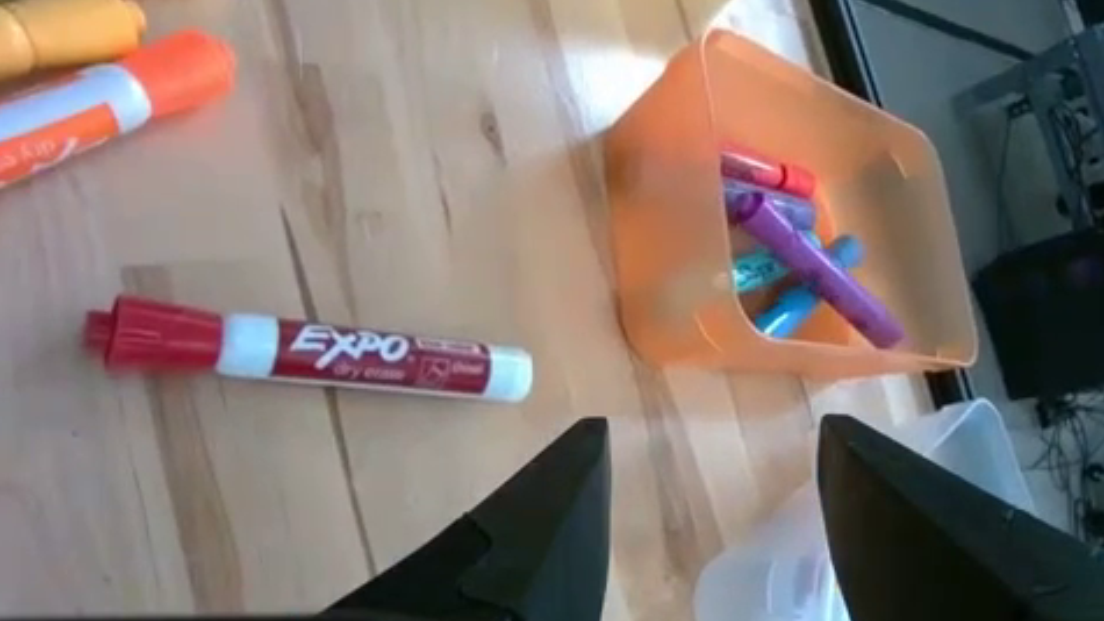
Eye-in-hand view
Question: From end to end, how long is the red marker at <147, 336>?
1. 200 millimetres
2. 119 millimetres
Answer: 2.

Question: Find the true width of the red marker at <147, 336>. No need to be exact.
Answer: 17 millimetres

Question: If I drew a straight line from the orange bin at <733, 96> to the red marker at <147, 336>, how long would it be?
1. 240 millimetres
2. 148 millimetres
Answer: 1.

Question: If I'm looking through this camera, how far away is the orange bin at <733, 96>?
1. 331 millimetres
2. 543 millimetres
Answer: 1.

